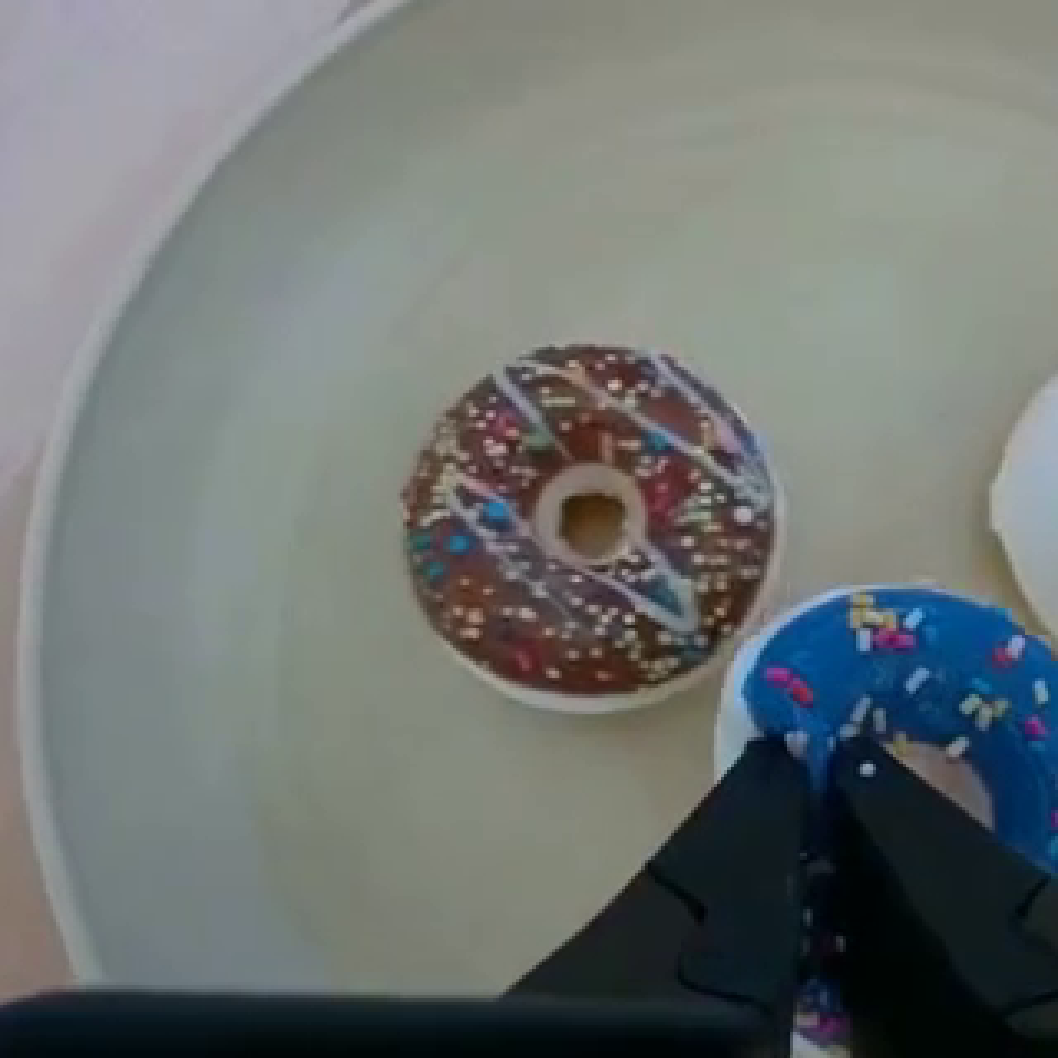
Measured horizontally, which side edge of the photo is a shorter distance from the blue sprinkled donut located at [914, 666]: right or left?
Right
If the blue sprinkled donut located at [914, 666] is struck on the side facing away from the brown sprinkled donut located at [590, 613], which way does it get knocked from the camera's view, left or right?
Left
